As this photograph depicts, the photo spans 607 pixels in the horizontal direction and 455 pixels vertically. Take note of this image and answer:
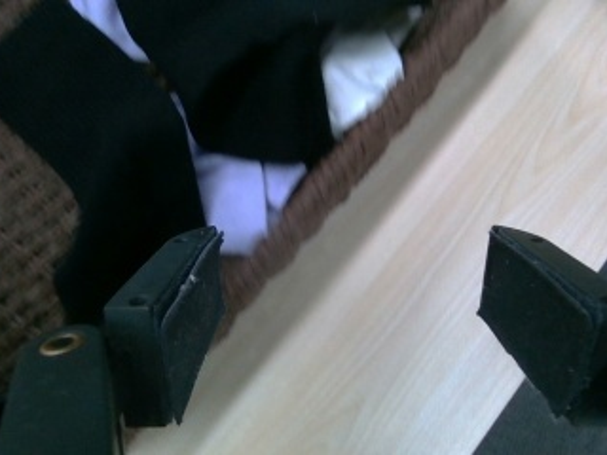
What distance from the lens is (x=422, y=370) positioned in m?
0.241

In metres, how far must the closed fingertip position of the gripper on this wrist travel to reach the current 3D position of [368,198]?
0.140

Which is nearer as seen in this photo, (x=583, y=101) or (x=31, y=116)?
(x=31, y=116)

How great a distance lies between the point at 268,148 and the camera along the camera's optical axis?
22.2 cm

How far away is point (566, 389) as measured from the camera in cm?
7.1

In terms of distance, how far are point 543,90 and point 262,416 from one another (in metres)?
0.269

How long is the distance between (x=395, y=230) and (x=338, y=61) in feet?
0.336

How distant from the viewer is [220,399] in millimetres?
229

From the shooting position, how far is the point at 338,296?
9.47 inches

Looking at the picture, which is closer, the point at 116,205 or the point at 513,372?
the point at 116,205

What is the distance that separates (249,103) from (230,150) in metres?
0.027

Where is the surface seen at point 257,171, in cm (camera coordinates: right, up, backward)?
(-2.5, 3.0, -22.3)

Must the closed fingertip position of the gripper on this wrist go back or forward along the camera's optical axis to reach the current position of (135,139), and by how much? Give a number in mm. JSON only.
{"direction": "forward", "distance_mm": 64}

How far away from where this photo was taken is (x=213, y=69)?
0.682 feet

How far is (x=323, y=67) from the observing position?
0.741ft

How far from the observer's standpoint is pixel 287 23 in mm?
203

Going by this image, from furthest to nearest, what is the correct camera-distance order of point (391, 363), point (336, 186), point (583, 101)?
point (583, 101), point (391, 363), point (336, 186)

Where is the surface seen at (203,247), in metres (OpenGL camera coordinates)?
(-0.022, -0.004, -0.091)

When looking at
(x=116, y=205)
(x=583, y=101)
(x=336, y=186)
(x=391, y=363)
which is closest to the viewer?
(x=116, y=205)

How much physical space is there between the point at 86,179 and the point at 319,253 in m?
0.136

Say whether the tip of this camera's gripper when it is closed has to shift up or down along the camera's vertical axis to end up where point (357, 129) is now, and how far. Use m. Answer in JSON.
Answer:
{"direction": "up", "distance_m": 0.060}

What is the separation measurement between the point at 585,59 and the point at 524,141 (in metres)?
0.075

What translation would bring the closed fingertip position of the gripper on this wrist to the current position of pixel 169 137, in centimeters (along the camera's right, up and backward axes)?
(-7.3, 4.9, -7.6)

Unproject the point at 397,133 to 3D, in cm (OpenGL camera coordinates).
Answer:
(5.7, 5.7, -24.8)

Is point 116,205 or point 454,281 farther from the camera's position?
point 454,281

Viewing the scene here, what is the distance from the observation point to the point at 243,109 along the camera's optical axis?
217 mm

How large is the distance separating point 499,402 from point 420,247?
105mm
